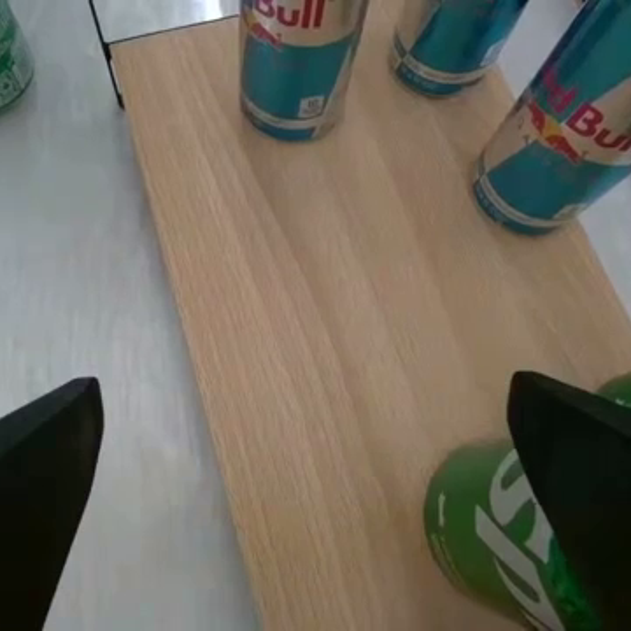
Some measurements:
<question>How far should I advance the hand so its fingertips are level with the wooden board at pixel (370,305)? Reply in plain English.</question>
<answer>About 145 millimetres along the axis.</answer>
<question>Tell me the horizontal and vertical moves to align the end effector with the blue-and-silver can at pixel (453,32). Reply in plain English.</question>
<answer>The offset is 79 millimetres to the right and 86 millimetres up.</answer>
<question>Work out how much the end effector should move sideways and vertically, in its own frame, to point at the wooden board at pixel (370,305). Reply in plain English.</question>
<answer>In the end effector's frame, pointing the fingers straight at the wooden board at pixel (370,305) calls for a shift of 43 millimetres to the right and 30 millimetres down.</answer>
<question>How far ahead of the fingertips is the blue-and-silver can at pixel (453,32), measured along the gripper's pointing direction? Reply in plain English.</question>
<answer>That'd be 184 millimetres.</answer>
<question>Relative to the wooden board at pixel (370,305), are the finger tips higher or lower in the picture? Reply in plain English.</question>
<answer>The finger tips are lower in the picture.</answer>
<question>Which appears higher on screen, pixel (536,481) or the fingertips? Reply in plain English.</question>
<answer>The fingertips are higher in the camera image.</answer>
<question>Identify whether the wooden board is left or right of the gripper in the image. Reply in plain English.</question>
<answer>Right, judging by the image.</answer>
